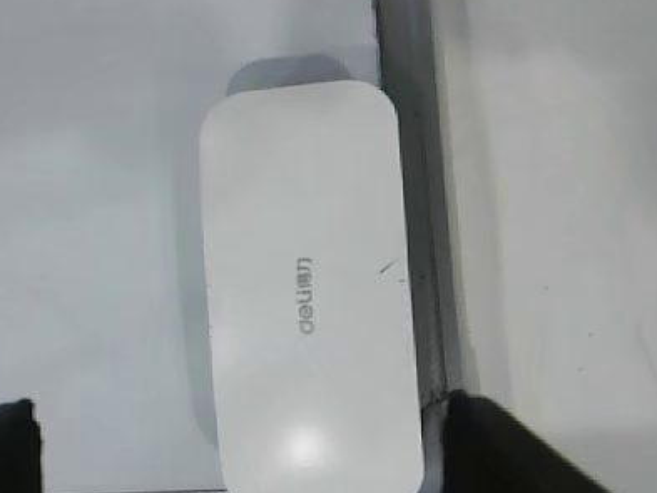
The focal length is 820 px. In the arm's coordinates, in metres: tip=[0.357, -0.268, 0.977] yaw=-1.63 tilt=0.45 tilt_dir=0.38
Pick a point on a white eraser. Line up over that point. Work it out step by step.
White eraser: pixel (311, 326)
Going straight down, the gripper lands at: (312, 353)
Gap right in the image: about 0.000 m
Gap up in the image: about 0.008 m
Image right, in the arm's axes = (cos(yaw), sin(yaw)) = (cos(-1.63), sin(-1.63)) = (-0.059, -0.998)
Image up, in the arm's axes = (-sin(yaw), cos(yaw)) = (0.998, -0.059)
Move = gap right * image right + gap up * image up = 0.000 * (-0.059, -0.998) + 0.008 * (0.998, -0.059) = (0.008, 0.000) m
Target = tip + move = (0.357, -0.268) + (0.008, 0.000) = (0.365, -0.268) m
Length of the move = sqrt(0.008^2 + 0.000^2) = 0.008 m
Already lined up (within 0.02 m)? 0.008 < 0.02, so yes
